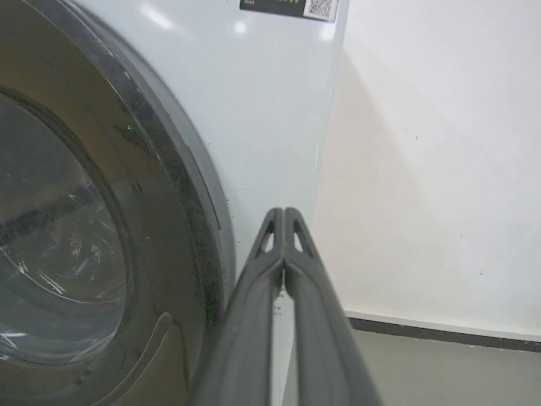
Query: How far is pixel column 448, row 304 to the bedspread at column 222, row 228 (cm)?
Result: no bedspread in this image
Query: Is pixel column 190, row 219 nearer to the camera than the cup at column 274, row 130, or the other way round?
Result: no cup in view
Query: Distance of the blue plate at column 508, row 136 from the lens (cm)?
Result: not in view
